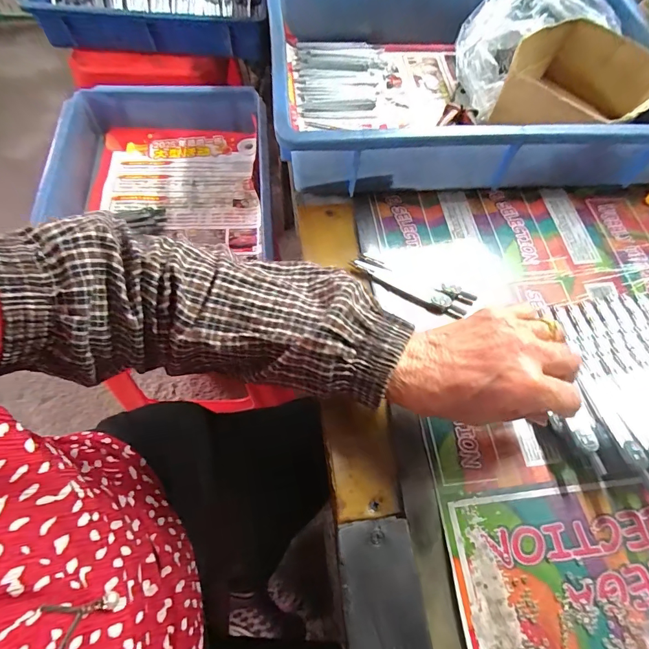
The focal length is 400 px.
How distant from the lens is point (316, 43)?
515 millimetres

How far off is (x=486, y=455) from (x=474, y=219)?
23.5 cm

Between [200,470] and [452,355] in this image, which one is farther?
[200,470]

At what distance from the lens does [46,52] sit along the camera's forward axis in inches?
60.59

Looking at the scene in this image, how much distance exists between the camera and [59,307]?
238 millimetres

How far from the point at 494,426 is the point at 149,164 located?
63.2 cm

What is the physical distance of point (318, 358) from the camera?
24.7 cm

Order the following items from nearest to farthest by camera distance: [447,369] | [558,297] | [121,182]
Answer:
[447,369], [558,297], [121,182]

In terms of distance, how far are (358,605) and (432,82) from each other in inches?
21.88

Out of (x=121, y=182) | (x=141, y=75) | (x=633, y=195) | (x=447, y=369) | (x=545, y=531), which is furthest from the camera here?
(x=141, y=75)

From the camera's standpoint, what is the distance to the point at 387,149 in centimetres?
35.8

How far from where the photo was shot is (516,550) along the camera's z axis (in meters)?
0.271

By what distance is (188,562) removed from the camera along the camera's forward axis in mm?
363

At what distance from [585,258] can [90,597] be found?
1.598 ft

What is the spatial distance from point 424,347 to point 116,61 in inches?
33.73

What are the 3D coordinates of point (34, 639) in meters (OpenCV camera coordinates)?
(-0.146, 0.159, 0.199)

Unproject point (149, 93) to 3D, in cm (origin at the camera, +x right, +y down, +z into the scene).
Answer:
(-26.5, -35.0, 62.4)

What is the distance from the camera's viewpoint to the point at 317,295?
28.1 centimetres

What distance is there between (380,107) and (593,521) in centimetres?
46.1

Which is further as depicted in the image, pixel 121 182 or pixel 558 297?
pixel 121 182

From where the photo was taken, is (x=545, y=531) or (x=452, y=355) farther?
(x=545, y=531)

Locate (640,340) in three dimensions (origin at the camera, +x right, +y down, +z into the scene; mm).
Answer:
(265, 14, 335)

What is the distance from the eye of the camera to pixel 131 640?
24.7cm
